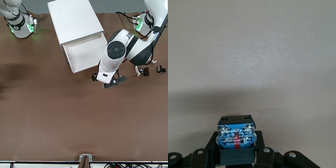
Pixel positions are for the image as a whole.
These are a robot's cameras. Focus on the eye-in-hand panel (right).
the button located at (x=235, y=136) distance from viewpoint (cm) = 13.0
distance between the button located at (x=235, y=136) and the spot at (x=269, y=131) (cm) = 7.6
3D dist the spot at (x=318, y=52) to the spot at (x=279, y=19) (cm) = 6.8
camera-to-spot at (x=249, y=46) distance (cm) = 18.9
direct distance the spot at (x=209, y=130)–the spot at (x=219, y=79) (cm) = 6.9
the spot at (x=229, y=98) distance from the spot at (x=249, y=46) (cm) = 7.2
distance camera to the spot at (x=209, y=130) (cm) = 18.8
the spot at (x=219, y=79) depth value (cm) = 18.7
